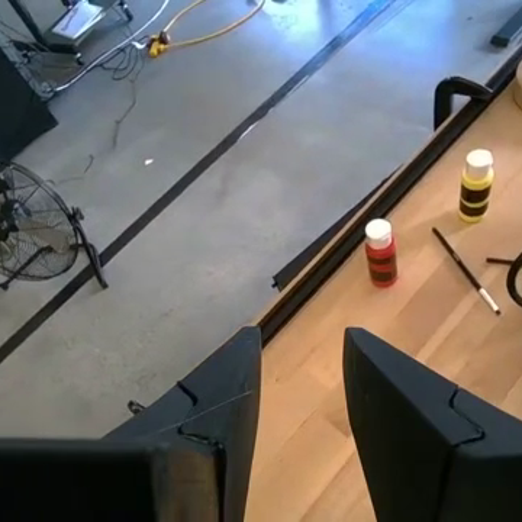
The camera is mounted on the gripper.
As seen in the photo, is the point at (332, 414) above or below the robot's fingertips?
The point at (332, 414) appears below the robot's fingertips in the photo.
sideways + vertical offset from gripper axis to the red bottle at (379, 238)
The sideways and vertical offset from the gripper's axis to the red bottle at (379, 238) is 121 mm right and 91 mm down.
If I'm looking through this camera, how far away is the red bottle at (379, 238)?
The red bottle at (379, 238) sits about 509 mm away.
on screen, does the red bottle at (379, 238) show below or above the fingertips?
In the shot, the red bottle at (379, 238) is above the fingertips.
